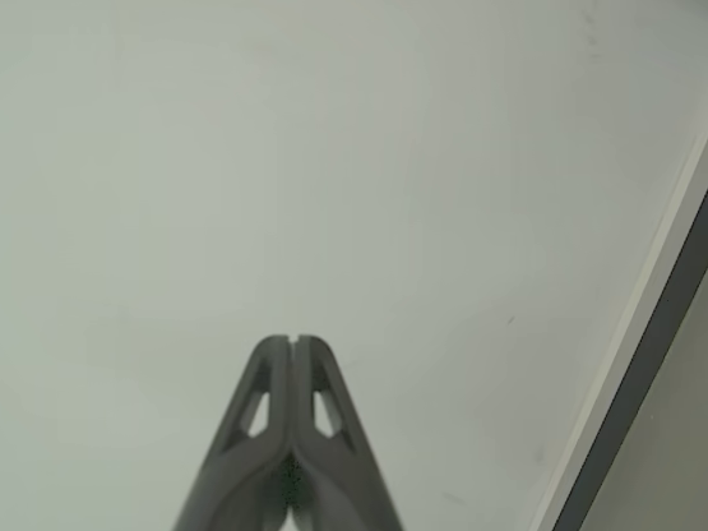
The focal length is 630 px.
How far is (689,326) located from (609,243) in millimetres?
149

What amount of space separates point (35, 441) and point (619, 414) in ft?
2.284

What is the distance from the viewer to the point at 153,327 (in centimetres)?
63.0

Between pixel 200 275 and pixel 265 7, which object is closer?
pixel 265 7

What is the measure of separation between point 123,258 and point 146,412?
19.6 centimetres

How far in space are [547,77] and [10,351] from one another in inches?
23.19

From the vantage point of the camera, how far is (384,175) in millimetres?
590

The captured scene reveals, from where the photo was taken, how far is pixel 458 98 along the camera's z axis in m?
0.568

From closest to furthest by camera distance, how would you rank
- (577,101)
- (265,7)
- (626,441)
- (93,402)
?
(265,7) < (577,101) < (93,402) < (626,441)

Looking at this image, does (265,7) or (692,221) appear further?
(692,221)

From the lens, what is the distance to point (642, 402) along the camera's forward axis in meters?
0.764

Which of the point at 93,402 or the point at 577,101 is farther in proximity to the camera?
the point at 93,402

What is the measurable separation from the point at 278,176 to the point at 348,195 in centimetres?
6.9

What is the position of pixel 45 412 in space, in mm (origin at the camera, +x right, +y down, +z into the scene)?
(-348, 164, 661)

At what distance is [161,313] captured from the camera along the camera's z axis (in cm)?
62.4

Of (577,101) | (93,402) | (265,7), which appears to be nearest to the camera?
(265,7)

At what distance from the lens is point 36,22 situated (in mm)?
489

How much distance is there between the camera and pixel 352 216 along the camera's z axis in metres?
0.605

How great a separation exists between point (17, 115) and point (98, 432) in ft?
1.181

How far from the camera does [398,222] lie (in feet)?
2.017

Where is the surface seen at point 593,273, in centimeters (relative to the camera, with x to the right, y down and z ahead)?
(24.9, 0.9, 67.4)

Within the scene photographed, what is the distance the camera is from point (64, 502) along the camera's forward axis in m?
0.724

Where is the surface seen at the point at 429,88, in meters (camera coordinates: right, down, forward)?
(0.063, -0.153, 0.560)
